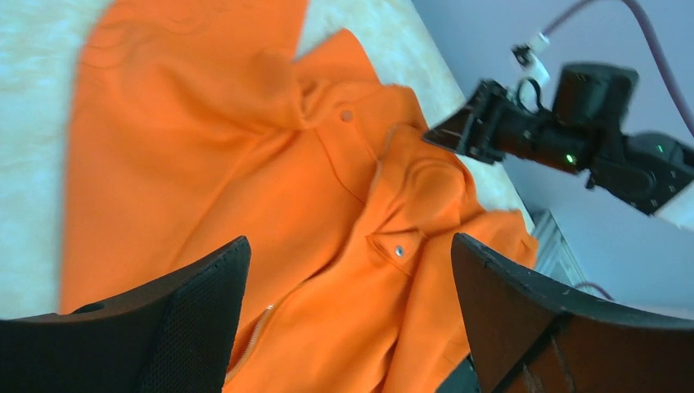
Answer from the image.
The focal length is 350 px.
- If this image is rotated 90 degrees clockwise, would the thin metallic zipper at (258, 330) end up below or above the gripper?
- above
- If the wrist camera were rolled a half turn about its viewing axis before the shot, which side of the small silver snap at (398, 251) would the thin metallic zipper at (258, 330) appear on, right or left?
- right
